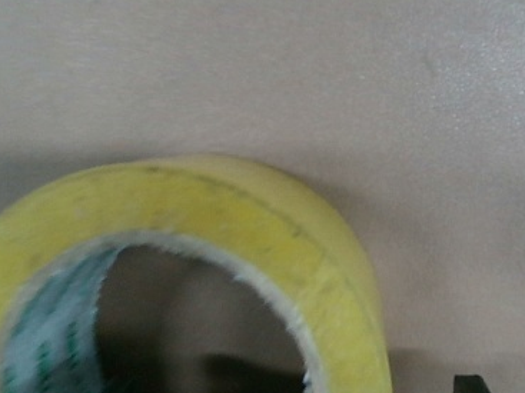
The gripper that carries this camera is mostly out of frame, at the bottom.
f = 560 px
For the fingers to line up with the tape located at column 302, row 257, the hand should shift 4 mm to the right.
